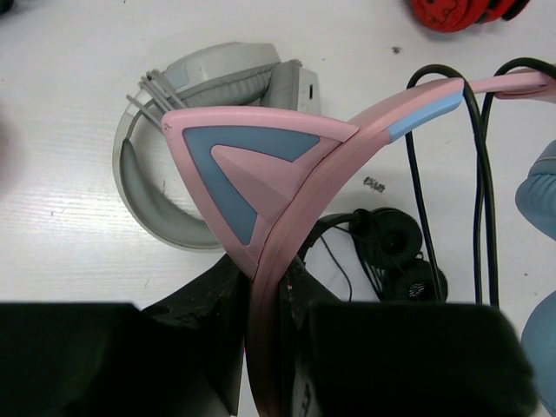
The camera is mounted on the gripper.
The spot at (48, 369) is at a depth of 30 millimeters.
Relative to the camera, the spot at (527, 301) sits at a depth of 449 millimeters.
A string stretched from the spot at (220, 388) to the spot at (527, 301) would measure 517 millimeters.
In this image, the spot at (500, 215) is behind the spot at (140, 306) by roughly 90 millimeters.
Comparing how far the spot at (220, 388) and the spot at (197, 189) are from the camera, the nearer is the spot at (220, 388).
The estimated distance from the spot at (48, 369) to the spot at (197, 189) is 68 millimeters.
